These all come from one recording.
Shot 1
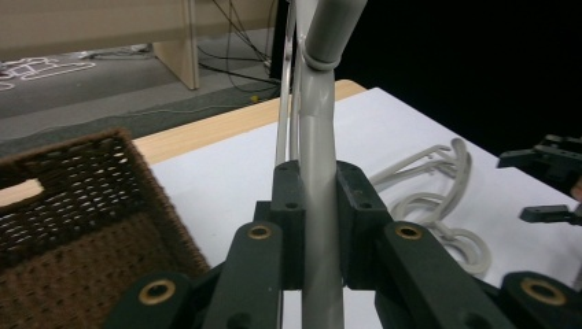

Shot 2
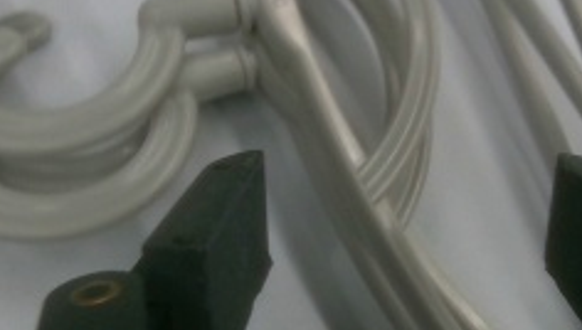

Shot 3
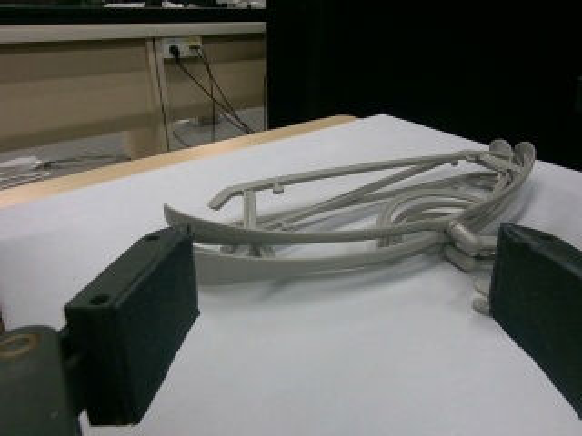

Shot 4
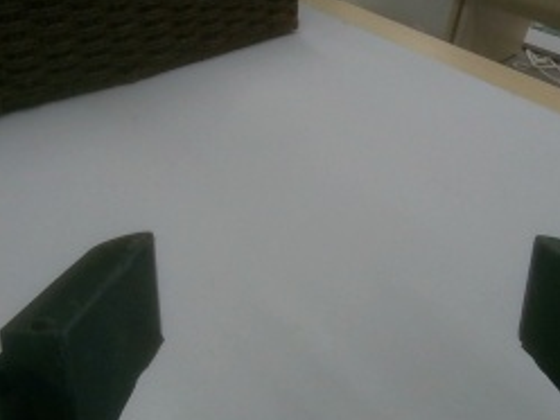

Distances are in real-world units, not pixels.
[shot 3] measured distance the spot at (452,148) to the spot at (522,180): 17.8 cm
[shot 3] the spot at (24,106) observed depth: 141.0 cm
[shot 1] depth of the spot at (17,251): 32.4 cm
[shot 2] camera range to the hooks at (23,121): 13.9 cm
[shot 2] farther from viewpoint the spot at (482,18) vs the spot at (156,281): the spot at (482,18)
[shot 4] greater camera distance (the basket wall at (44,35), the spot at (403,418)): the basket wall at (44,35)
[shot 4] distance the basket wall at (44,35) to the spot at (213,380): 27.7 cm
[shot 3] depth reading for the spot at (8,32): 128.1 cm
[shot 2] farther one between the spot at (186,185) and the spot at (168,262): the spot at (186,185)
